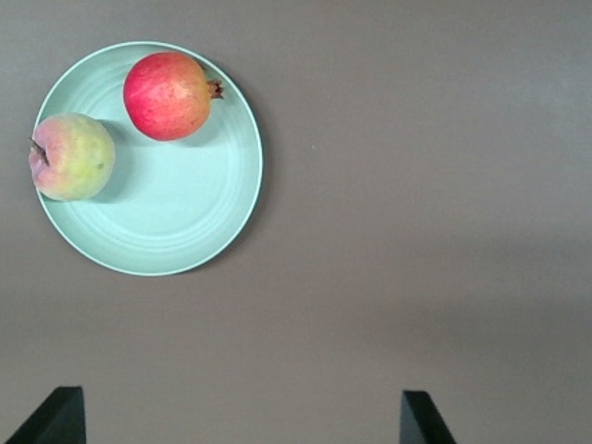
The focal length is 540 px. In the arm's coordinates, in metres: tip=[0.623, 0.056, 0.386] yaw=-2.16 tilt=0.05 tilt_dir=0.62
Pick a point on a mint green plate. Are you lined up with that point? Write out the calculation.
Mint green plate: at (176, 200)
Going straight down, the gripper lands at: (286, 227)
Gap right in the picture ≈ -0.110 m
Gap up in the picture ≈ 0.028 m
Picture right, in the arm's axes = (cos(yaw), sin(yaw)) = (cos(-2.16), sin(-2.16)) = (-0.556, -0.831)
Picture up, in the arm's axes = (-sin(yaw), cos(yaw)) = (0.831, -0.556)
Move = gap right * picture right + gap up * picture up = -0.110 * (-0.556, -0.831) + 0.028 * (0.831, -0.556) = (0.084, 0.076) m
New position = tip + move = (0.623, 0.056) + (0.084, 0.076) = (0.707, 0.132) m
Distance to move = sqrt(0.084^2 + 0.076^2) = 0.113 m
Lined up (within 0.02 m)? 0.113 >= 0.02, so no
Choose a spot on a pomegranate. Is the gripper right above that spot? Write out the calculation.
Pomegranate: at (167, 92)
Going straight down, the gripper lands at: (286, 227)
Gap right in the picture ≈ -0.099 m
Gap up in the picture ≈ 0.129 m
Picture right, in the arm's axes = (cos(yaw), sin(yaw)) = (cos(-2.16), sin(-2.16)) = (-0.556, -0.831)
Picture up, in the arm's axes = (-sin(yaw), cos(yaw)) = (0.831, -0.556)
Move = gap right * picture right + gap up * picture up = -0.099 * (-0.556, -0.831) + 0.129 * (0.831, -0.556) = (0.162, 0.011) m
New position = tip + move = (0.623, 0.056) + (0.162, 0.011) = (0.785, 0.067) m
Distance to move = sqrt(0.162^2 + 0.011^2) = 0.162 m
Lined up (within 0.02 m)? 0.162 >= 0.02, so no
